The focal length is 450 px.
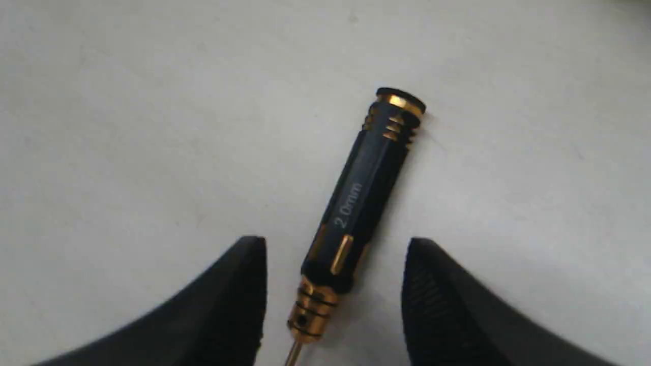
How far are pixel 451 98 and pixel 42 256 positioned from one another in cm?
19.0

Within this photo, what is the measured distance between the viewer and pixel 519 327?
0.07m

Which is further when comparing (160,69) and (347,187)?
(160,69)

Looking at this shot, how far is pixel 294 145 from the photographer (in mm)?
175

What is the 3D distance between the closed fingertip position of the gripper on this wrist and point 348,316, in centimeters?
3.9

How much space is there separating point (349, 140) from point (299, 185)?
2.5 centimetres

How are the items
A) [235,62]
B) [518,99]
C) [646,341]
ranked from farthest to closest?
1. [235,62]
2. [518,99]
3. [646,341]

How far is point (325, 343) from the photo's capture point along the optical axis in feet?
0.50

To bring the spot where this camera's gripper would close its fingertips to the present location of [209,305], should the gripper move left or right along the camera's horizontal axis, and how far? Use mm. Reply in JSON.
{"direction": "left", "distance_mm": 23}

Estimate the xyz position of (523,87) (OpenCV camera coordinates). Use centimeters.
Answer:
(6.5, -2.7, 15.0)

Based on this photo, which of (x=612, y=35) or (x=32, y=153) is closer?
(x=612, y=35)

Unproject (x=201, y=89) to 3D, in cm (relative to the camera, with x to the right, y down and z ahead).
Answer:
(-5.4, -3.6, 19.7)

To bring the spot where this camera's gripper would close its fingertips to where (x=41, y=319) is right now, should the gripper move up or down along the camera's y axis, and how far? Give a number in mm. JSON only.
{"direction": "down", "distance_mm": 38}

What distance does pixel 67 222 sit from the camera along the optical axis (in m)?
0.21

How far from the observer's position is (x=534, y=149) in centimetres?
14.4

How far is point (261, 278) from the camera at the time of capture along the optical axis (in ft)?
0.37

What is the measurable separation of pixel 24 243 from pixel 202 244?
0.323ft

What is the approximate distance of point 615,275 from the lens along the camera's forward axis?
0.424 ft

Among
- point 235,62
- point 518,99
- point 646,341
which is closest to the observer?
point 646,341

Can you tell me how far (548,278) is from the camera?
0.14m

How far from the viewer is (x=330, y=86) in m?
0.17

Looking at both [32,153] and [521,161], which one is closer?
[521,161]

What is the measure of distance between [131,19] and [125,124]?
5.5 cm

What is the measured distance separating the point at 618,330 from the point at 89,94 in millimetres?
231

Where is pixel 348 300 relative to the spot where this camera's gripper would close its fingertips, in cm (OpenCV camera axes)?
(0.6, 1.7, 3.3)

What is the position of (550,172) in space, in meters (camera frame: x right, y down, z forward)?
(0.069, 0.000, 0.141)

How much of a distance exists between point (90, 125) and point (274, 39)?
99 millimetres
